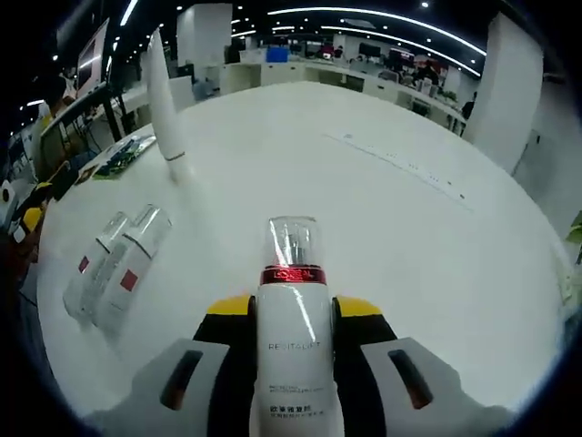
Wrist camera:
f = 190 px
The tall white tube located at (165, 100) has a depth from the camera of 0.137 m.
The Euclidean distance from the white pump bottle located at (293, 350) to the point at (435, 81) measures 4.189 m.
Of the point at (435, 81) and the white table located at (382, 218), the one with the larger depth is the point at (435, 81).
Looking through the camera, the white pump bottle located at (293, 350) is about 0.077 m away.
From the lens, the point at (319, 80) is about 2.220 m away.
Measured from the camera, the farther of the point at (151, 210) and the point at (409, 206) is the point at (409, 206).
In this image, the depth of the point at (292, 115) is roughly 0.386 m.
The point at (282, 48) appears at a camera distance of 2.059 m.
